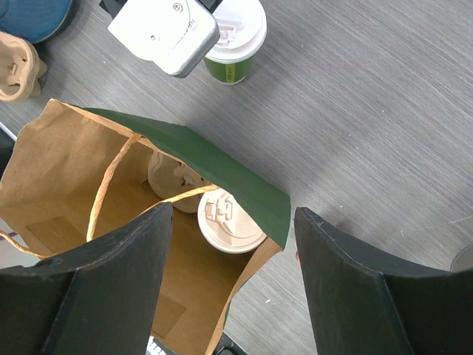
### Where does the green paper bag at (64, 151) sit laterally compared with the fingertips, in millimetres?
161 left

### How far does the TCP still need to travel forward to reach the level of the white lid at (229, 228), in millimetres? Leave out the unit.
85

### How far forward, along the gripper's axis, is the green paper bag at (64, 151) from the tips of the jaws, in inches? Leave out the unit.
4.3

